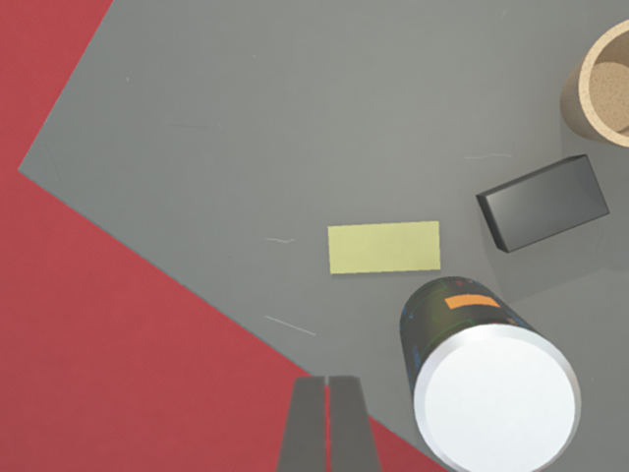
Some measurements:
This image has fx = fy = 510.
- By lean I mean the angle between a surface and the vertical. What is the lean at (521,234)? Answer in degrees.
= 90
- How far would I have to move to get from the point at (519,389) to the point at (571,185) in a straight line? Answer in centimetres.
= 13.5
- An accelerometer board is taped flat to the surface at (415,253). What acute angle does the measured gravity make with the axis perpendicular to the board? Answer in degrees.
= 0
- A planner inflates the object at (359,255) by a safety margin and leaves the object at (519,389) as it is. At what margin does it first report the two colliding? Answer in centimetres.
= 0.5
